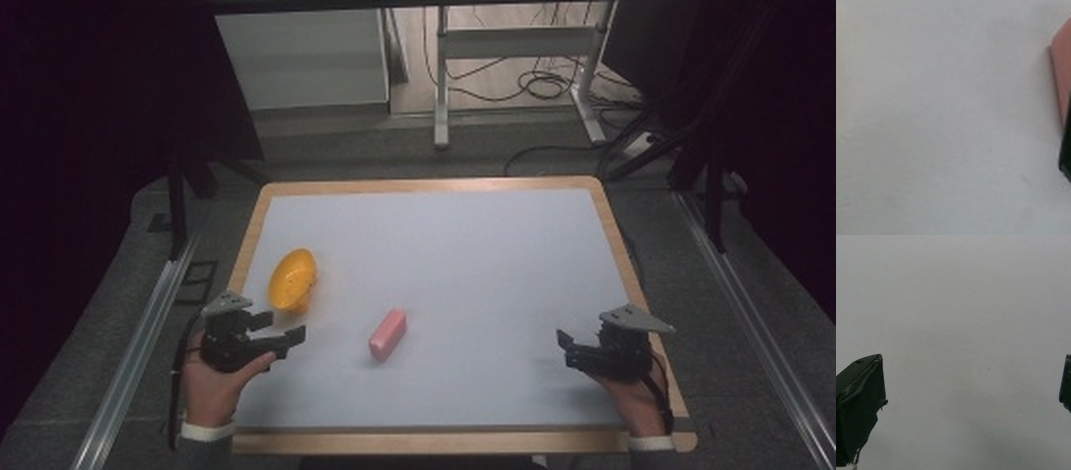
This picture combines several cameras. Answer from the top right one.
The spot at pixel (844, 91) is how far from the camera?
I'd say 20.5 cm.
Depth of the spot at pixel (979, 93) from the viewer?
Roughly 23.4 cm.
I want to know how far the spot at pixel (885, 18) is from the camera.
Approximately 23.7 cm.
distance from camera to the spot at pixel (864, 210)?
It's about 18.0 cm away.
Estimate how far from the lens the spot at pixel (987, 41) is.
Estimated at 25.5 cm.
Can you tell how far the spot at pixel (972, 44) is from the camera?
Somewhere near 25.0 cm.
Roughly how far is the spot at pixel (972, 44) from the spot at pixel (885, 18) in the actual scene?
5.2 cm
